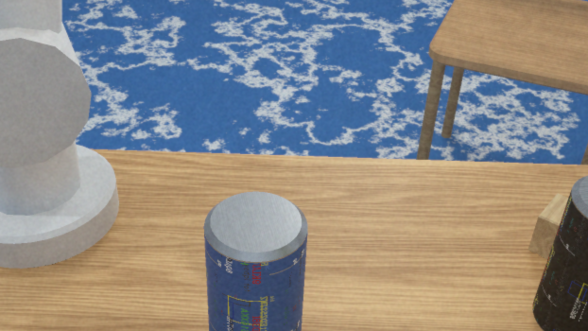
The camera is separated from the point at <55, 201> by 58.4 cm.
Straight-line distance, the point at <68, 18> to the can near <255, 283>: 239.2 cm.
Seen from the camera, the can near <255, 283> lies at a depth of 44.0 cm.
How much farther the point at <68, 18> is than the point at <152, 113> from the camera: 49.2 cm.
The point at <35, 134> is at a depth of 52.0 cm.
